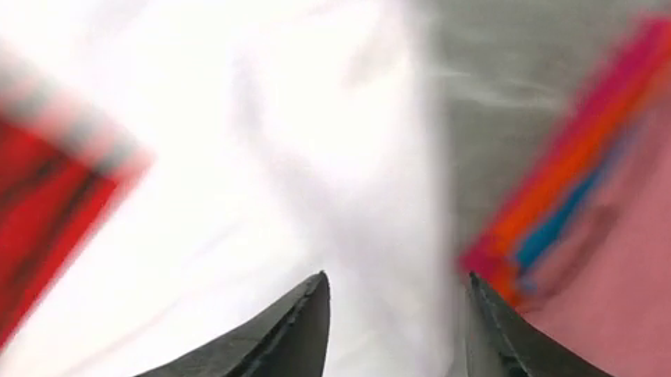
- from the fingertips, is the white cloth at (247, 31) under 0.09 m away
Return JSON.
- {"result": false}
